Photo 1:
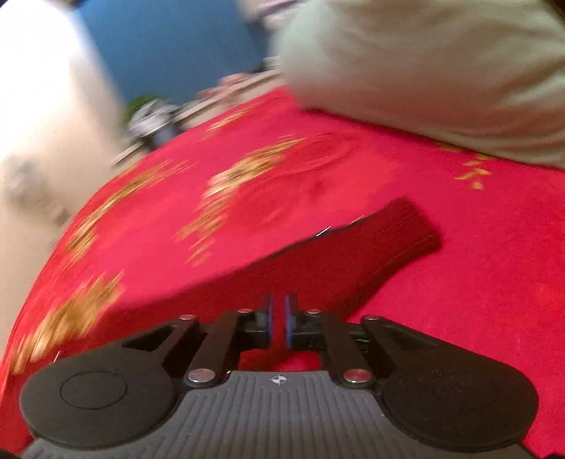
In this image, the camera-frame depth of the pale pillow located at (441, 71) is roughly two hundred thirty-one millimetres.
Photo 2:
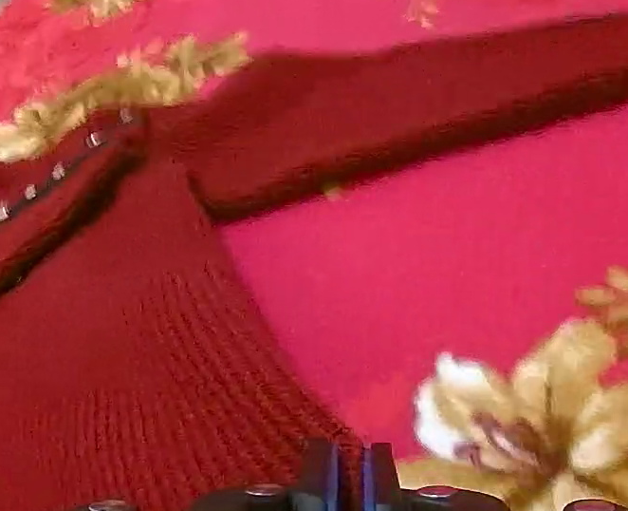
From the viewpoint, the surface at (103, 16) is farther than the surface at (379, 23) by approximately three hundred one millimetres.
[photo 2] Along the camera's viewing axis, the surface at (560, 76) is four hundred ten millimetres out.
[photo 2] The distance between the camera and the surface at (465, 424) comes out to two hundred ninety-one millimetres.
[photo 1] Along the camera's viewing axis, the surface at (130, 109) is one thousand six hundred fifty-seven millimetres out.
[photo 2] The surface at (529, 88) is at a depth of four hundred eleven millimetres.
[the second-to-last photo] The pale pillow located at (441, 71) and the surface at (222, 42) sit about two thousand one hundred twenty-seven millimetres from each other.
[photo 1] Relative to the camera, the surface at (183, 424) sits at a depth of forty millimetres.
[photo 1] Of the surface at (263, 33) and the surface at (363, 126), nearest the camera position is the surface at (363, 126).
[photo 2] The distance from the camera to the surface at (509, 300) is three hundred twenty-nine millimetres.
